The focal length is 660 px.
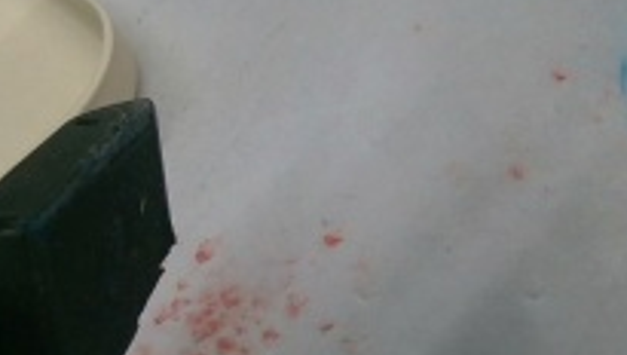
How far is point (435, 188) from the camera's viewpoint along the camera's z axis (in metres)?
0.15

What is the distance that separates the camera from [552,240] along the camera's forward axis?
0.14 metres

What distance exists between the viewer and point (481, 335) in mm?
133

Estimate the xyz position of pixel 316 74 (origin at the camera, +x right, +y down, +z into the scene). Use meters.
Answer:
(0.001, -0.028, 0.181)

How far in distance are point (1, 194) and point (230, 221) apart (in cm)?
8.6

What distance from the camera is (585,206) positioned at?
0.14 meters

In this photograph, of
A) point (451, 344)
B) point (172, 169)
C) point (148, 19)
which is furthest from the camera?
point (148, 19)

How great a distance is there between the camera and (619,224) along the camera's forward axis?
0.14 meters

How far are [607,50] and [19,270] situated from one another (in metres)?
0.14

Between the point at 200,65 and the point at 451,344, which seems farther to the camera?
the point at 200,65

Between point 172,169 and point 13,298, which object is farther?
point 172,169

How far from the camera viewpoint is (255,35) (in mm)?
196

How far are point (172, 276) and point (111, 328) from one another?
2.85 inches

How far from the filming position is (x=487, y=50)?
6.64 inches

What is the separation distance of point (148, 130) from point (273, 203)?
6.6 cm

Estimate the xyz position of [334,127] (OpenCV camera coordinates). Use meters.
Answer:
(0.006, -0.013, 0.171)

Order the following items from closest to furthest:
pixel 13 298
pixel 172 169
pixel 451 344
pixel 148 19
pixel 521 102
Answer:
pixel 13 298, pixel 451 344, pixel 521 102, pixel 172 169, pixel 148 19

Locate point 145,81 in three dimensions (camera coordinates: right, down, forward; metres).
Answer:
(-0.049, -0.028, 0.200)

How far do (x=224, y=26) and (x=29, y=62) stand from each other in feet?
0.21

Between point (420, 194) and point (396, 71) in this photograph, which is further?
point (396, 71)

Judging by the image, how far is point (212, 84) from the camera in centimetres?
19.1

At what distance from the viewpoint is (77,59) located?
8.24 inches

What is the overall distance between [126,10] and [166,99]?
1.74 inches
